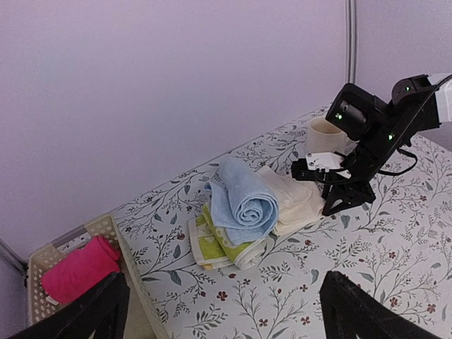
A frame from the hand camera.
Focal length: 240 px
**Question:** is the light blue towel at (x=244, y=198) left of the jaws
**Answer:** No.

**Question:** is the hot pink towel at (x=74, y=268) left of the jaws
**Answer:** Yes.

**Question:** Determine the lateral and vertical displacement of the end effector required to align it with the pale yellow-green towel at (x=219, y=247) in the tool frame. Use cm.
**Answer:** left 0.8 and down 21.3

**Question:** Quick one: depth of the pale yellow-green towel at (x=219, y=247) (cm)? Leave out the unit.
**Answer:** 40.2

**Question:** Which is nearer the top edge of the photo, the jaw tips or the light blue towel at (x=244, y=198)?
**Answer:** The light blue towel at (x=244, y=198).

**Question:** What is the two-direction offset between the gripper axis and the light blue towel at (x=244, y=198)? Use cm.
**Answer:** right 2.9 and down 11.2

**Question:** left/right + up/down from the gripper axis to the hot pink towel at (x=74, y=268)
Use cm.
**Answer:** left 26.4 and down 22.3

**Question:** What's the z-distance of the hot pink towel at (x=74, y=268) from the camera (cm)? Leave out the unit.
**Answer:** 34.2

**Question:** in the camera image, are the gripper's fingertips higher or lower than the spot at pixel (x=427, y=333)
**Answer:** Higher.

